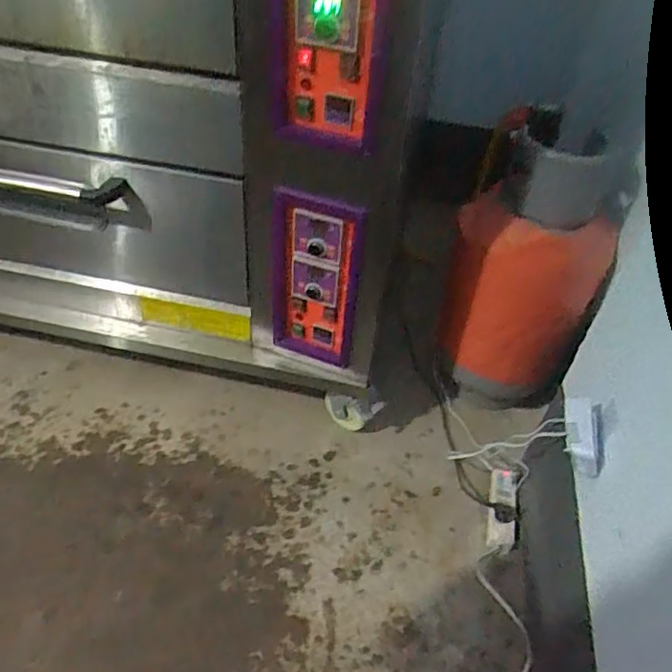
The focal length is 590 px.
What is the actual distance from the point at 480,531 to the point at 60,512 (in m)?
0.89

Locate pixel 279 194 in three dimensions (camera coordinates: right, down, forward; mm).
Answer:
(-103, -256, 1076)

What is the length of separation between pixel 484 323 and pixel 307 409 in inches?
19.07

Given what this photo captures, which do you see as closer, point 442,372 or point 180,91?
point 180,91

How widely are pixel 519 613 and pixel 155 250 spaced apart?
104.0 centimetres

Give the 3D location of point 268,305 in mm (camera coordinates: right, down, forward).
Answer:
(-148, -66, 1304)

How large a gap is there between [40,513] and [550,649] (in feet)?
3.42

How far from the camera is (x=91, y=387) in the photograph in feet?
5.05

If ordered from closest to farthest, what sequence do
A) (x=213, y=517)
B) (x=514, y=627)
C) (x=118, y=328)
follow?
(x=514, y=627), (x=213, y=517), (x=118, y=328)

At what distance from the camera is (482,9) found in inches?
51.20

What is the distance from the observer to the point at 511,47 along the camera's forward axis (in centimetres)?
144.0

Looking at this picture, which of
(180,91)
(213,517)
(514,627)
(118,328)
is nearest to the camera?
(180,91)

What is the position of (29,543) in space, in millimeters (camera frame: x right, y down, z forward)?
(-619, 419, 1201)

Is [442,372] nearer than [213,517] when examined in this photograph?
No

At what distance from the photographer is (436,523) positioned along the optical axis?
1.29 m

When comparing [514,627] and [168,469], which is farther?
[168,469]

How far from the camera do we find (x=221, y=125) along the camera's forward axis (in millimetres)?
1016

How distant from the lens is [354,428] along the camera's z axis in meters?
1.43

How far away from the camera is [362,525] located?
1282 mm

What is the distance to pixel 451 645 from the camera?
1.10m

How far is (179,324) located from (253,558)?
1.778ft

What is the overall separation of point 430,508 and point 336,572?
260mm

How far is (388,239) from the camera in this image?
1.41 m
